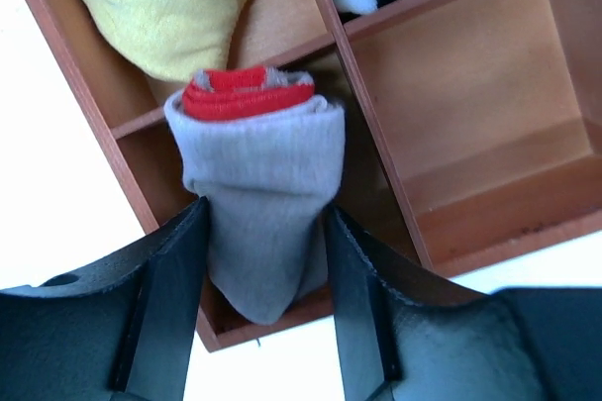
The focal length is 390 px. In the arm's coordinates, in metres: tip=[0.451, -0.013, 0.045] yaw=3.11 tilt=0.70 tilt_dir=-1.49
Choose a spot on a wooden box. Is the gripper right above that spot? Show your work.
Wooden box: pixel (468, 83)
Where the gripper would land: (268, 211)
Gap right in the image ≈ 0.078 m
Gap up in the image ≈ 0.051 m
Image right, in the arm's axes = (cos(yaw), sin(yaw)) = (cos(3.11), sin(3.11)) = (-1.000, 0.032)
Image up, in the arm's axes = (-sin(yaw), cos(yaw)) = (-0.032, -1.000)
Move = gap right × image right + gap up × image up = 0.078 × (-1.000, 0.032) + 0.051 × (-0.032, -1.000) = (-0.080, -0.049) m
New position = tip + move = (0.451, -0.013) + (-0.080, -0.049) = (0.371, -0.062) m
Length of the move = √((-0.080)² + (-0.049)²) = 0.094 m
Lined up (within 0.02 m)? 0.094 ≥ 0.02, so no
